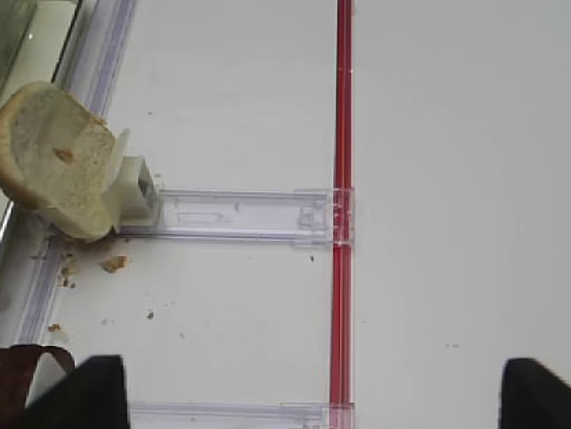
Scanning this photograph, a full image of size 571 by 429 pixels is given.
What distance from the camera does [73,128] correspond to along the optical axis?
0.383m

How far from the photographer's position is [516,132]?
0.437 meters

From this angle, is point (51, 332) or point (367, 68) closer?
point (51, 332)

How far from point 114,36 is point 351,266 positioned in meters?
0.253

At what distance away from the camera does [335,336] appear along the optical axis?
359 millimetres

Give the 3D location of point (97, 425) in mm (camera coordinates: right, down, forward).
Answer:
(-28, 32, 104)

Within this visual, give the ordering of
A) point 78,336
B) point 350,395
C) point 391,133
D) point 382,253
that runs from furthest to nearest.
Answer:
point 391,133, point 382,253, point 78,336, point 350,395

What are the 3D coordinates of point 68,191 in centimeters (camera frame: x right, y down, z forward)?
(-11.4, -1.2, 36.2)

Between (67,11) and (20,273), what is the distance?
0.218m

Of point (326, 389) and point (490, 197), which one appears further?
point (490, 197)

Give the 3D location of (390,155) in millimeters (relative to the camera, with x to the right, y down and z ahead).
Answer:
(67, -38, 429)

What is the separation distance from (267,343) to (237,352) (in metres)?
0.016

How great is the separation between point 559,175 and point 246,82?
21.5cm

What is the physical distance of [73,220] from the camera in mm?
359

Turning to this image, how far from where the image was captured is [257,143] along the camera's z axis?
438 mm

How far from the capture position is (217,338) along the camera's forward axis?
1.183ft

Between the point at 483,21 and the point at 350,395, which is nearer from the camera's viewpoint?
the point at 350,395

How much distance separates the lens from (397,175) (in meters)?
0.420

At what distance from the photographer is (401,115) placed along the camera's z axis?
448 millimetres

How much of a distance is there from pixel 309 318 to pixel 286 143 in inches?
4.96

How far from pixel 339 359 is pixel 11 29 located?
32.0 centimetres

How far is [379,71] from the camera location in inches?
18.59

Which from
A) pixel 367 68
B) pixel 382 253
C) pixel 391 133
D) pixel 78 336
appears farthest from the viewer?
pixel 367 68
